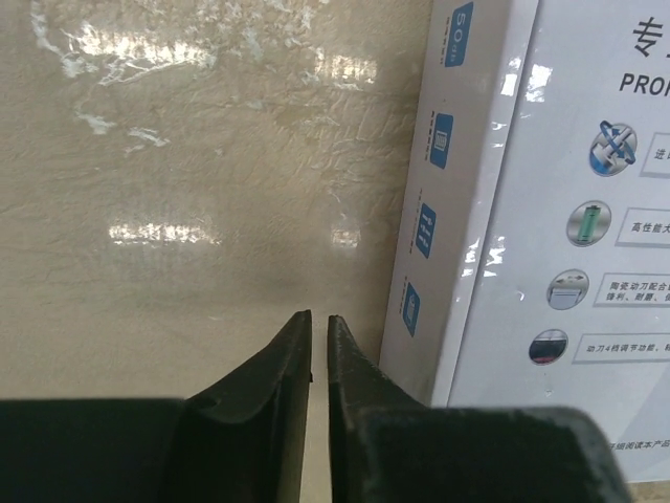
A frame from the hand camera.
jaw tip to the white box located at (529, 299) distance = 2.8 inches
